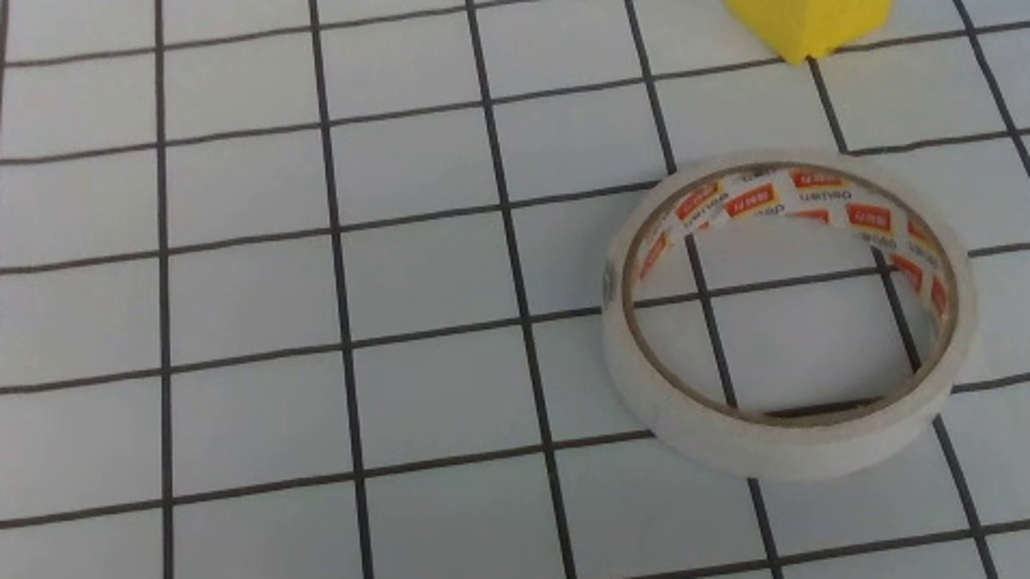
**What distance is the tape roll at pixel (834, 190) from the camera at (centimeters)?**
39.4 cm

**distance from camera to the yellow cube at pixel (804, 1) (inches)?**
16.6 in

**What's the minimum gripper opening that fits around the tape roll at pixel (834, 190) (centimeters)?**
10.2 cm

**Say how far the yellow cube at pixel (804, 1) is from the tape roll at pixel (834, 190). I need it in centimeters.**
7.1 cm

